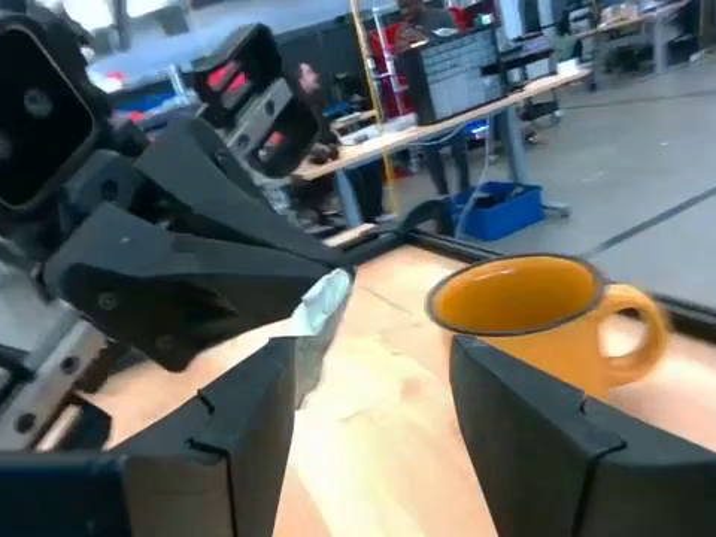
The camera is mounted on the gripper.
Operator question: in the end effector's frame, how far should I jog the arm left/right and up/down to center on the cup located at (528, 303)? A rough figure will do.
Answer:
right: 6 inches, down: 4 inches
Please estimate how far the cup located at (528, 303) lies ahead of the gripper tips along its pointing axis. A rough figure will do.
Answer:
~9 inches
